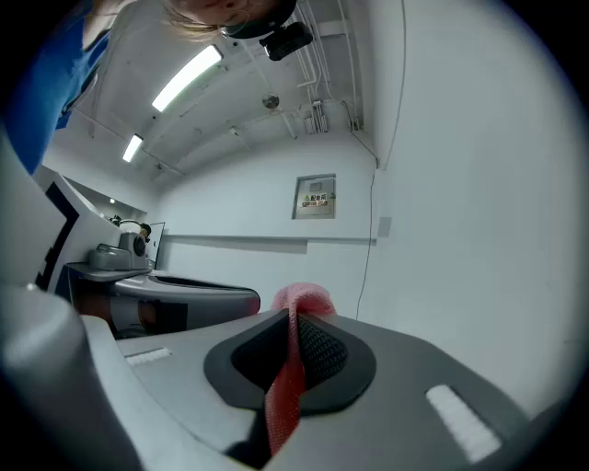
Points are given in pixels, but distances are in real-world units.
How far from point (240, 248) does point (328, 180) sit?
1.411 m

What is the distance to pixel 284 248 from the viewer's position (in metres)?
1.599

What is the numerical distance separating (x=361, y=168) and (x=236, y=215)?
1646 mm

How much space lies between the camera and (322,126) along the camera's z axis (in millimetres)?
1571

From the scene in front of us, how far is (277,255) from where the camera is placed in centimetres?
161.1

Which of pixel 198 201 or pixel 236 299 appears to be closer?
pixel 236 299

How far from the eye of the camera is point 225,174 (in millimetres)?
2145

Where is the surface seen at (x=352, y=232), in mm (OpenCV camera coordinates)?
(554, -65, 1228)

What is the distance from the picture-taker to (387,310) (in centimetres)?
94.8

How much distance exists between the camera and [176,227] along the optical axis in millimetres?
2418

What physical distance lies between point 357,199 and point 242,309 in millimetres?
1443

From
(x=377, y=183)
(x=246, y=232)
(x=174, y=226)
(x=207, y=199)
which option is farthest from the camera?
(x=174, y=226)

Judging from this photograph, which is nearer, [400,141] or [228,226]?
[400,141]

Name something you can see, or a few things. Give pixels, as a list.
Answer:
- cloth (286,386)

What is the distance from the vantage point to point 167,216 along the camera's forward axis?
2.720 meters

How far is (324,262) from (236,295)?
1279 mm

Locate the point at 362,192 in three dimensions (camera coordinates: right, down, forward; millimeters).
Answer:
(696, -471, 1279)

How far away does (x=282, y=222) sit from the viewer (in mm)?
1527
